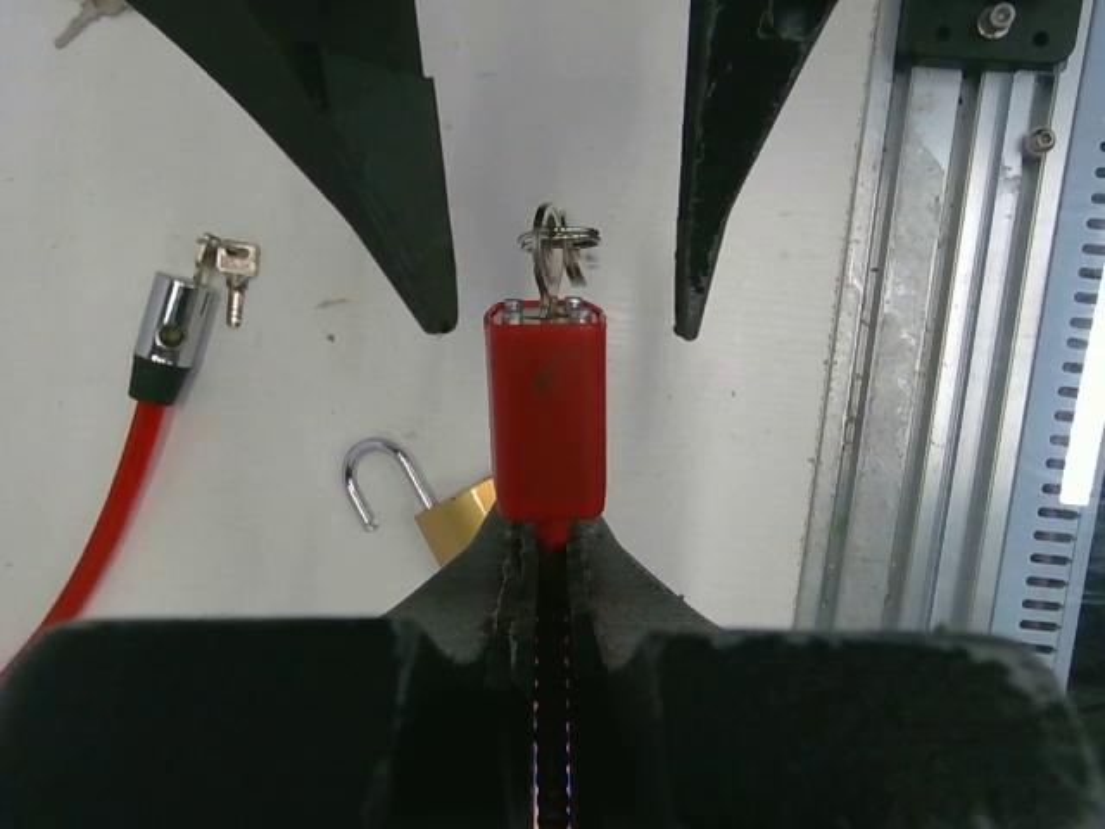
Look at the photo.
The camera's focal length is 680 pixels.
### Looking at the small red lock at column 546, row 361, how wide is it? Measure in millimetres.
The small red lock at column 546, row 361: about 17 millimetres.

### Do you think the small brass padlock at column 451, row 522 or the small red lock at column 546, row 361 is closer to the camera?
The small red lock is closer to the camera.

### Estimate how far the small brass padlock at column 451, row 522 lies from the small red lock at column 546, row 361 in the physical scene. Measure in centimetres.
Approximately 22.6 centimetres.

